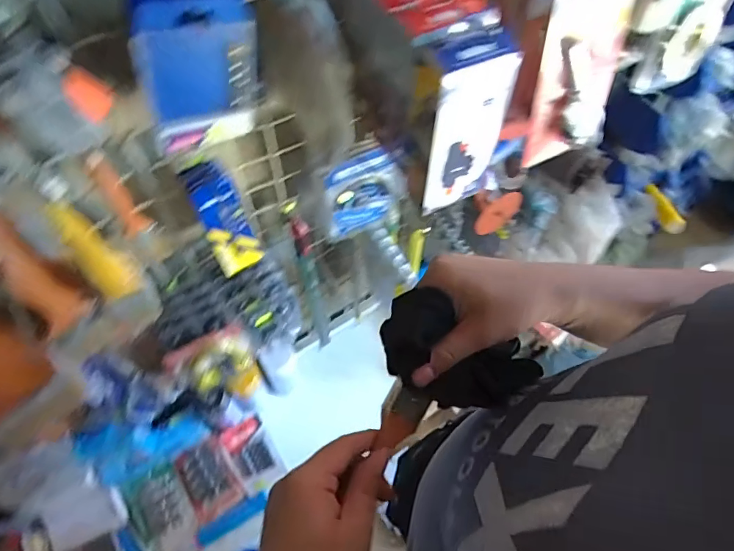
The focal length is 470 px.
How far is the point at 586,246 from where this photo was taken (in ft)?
3.55

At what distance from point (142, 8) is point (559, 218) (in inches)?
34.07

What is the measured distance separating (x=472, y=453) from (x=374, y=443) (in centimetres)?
7.3

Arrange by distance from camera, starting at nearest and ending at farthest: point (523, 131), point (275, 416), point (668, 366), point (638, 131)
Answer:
point (668, 366), point (523, 131), point (638, 131), point (275, 416)

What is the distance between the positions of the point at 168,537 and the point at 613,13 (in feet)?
3.59

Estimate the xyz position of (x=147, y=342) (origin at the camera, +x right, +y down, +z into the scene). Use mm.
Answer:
(-303, 94, 695)

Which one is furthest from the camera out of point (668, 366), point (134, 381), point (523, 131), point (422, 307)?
point (134, 381)

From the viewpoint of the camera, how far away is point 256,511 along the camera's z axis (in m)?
0.95

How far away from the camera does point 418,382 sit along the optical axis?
35.2 cm

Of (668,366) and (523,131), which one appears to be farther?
(523,131)

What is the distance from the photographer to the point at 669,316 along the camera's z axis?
272 mm

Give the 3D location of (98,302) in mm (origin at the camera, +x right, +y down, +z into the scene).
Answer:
(-291, 29, 547)

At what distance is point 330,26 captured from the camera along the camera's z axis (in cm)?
46.1

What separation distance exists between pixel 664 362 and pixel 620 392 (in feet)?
0.10

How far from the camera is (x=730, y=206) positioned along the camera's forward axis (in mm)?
1433

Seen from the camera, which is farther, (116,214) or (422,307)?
(116,214)

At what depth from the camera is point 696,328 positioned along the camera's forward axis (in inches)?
9.81

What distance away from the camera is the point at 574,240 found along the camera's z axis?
1061 mm

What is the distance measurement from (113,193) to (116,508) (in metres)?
0.66

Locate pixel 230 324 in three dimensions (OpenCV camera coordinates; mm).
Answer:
(-195, 71, 711)

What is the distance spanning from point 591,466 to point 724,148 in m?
1.33

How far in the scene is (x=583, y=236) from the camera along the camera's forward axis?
105.8 centimetres

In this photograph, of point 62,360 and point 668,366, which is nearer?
point 668,366
